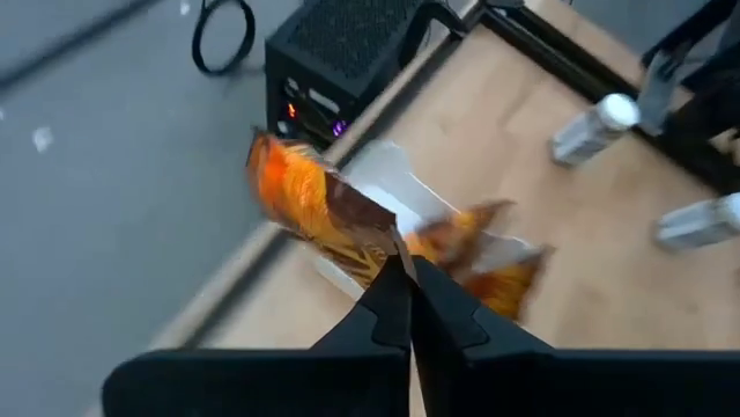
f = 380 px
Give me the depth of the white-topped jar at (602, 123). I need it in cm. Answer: The depth is 44.4 cm.
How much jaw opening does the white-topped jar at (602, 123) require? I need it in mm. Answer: 51 mm
